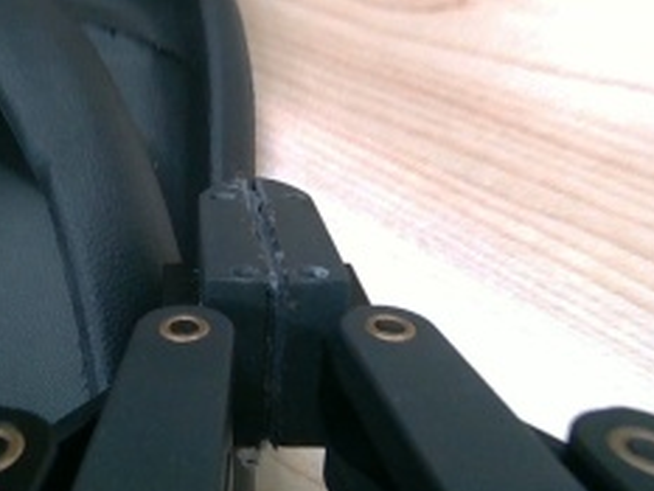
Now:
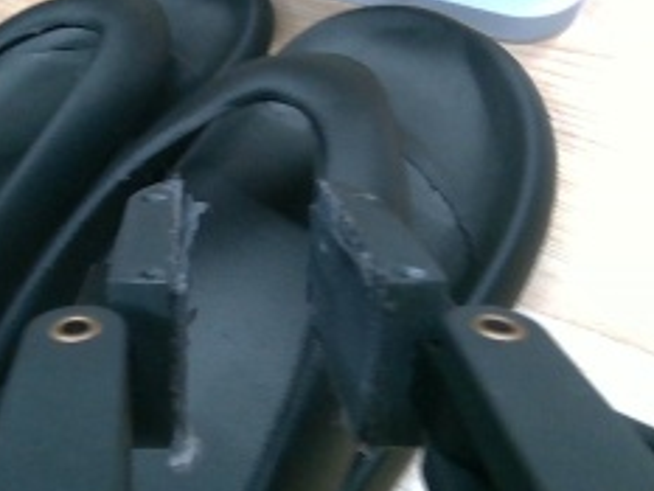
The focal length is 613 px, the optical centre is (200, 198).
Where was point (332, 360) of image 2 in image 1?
on the gripper
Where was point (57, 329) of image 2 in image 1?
on the gripper
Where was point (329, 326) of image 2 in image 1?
on the gripper
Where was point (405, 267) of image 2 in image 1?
on the gripper
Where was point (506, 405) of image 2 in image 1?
on the gripper
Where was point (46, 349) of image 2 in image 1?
on the gripper
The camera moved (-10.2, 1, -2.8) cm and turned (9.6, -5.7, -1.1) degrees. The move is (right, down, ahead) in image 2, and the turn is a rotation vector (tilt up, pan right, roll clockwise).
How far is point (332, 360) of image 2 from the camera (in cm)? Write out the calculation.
Match in image 1: it moves with the camera, so can't triangulate
Estimated depth ≈ 9.4 cm
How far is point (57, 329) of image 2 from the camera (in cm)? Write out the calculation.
Match in image 1: it moves with the camera, so can't triangulate
Estimated depth ≈ 7.2 cm
